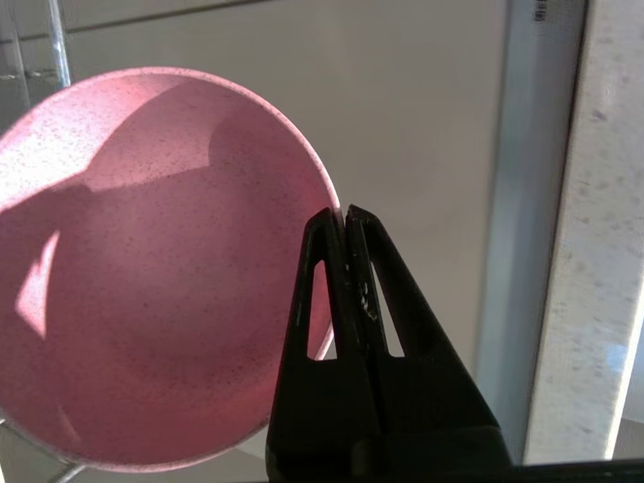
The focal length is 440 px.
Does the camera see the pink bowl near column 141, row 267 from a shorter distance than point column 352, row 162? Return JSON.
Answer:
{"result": true}
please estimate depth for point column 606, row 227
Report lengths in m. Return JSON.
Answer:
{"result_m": 0.200}
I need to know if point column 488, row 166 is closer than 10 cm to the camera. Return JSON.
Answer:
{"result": false}
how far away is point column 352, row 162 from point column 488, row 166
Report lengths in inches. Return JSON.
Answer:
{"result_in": 3.0}
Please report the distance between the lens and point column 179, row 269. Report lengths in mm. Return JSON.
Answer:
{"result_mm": 195}
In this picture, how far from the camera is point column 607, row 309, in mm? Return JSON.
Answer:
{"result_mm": 212}
